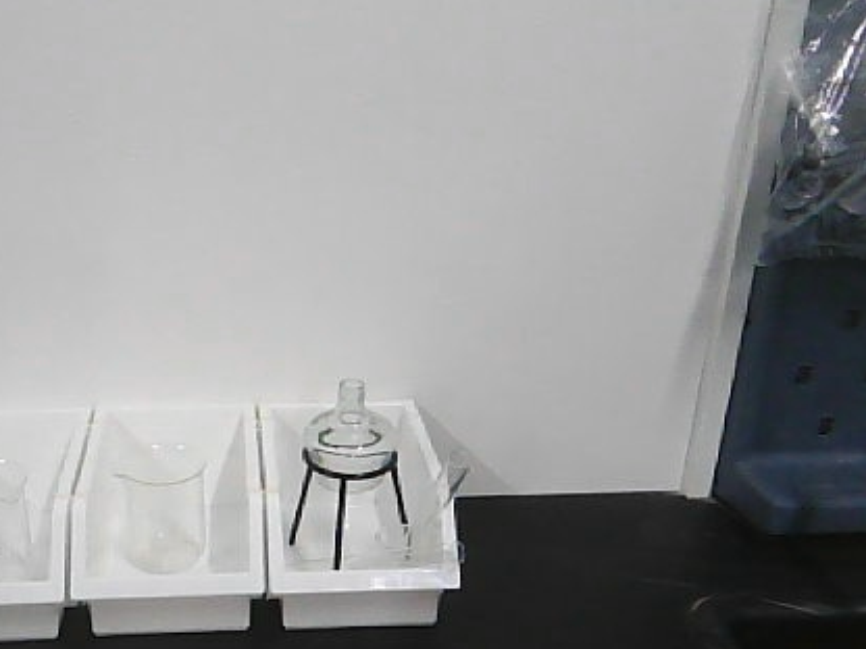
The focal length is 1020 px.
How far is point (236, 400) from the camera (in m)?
1.00
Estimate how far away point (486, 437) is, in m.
1.03
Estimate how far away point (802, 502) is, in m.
0.96
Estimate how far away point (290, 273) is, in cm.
95.3
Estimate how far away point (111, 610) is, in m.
0.83
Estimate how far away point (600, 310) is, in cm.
98.9
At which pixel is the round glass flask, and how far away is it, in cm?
(352, 450), 89.9 cm
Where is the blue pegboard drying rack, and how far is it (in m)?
(852, 302), 0.967 m
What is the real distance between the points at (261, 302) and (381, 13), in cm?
27.3
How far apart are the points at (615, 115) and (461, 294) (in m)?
0.21
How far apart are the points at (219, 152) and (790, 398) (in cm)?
60.4
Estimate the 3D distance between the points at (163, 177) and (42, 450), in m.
0.29
